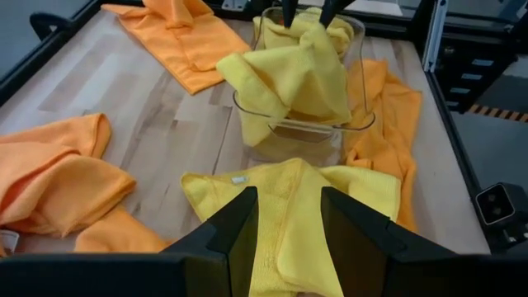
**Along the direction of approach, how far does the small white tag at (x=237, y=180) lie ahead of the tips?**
222mm.

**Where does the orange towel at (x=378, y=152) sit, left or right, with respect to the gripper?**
Right.

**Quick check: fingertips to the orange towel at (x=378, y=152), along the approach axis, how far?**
257mm.

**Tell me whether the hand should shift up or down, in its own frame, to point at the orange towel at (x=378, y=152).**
Down.

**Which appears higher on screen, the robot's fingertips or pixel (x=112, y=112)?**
Pixel (x=112, y=112).

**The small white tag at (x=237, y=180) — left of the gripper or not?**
Yes.

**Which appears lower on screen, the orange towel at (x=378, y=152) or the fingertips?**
The fingertips.

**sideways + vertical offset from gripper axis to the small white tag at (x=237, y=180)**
49mm left / 102mm down.

